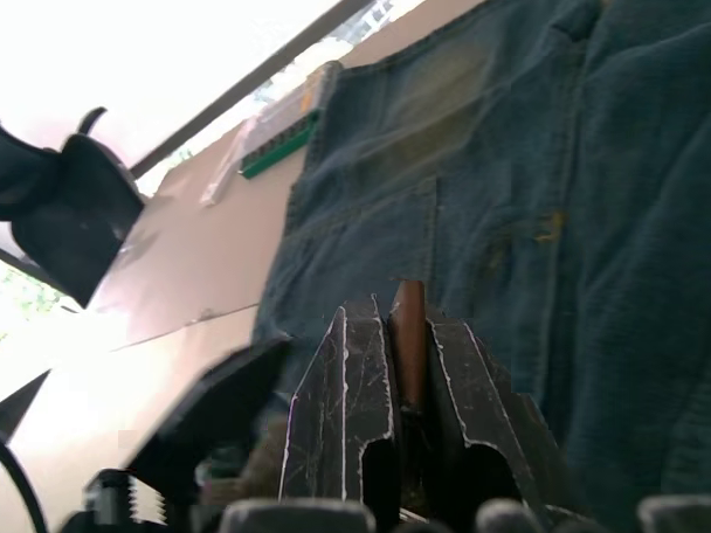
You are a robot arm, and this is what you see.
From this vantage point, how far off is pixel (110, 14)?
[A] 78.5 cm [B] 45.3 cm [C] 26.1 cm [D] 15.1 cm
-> [A] 78.5 cm
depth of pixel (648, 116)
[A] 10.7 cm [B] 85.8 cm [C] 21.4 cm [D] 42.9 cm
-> [C] 21.4 cm
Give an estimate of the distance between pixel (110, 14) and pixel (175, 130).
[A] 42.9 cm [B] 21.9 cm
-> [B] 21.9 cm
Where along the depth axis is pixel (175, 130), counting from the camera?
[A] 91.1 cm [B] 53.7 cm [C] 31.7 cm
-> [A] 91.1 cm
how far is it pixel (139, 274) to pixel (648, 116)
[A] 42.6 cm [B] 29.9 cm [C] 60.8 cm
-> [C] 60.8 cm
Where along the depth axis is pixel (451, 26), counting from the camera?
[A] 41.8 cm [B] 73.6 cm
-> [A] 41.8 cm
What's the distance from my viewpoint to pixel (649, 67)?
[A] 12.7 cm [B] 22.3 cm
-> [B] 22.3 cm
